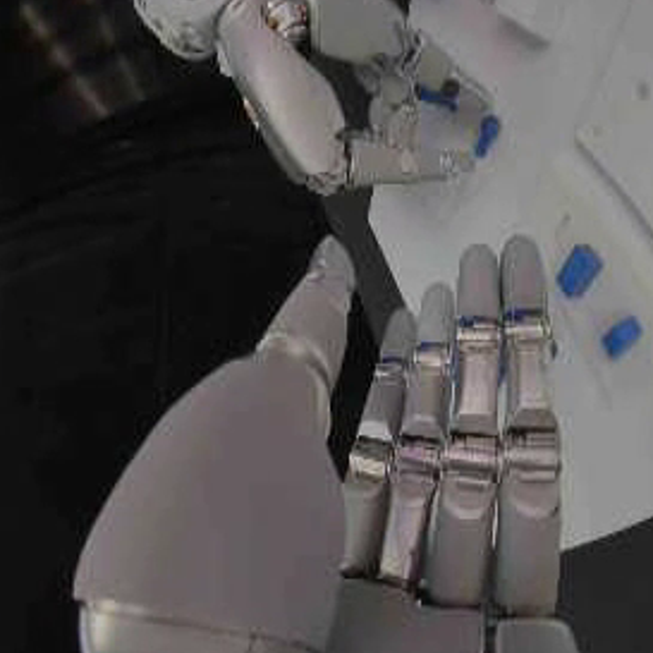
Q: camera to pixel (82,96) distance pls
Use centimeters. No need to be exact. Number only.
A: 91
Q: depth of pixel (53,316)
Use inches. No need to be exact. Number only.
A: 29
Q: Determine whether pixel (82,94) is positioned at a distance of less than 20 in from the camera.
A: No
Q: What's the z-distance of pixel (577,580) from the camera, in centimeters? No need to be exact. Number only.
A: 15
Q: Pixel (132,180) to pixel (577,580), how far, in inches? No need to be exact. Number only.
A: 56
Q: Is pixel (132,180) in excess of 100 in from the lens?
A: No
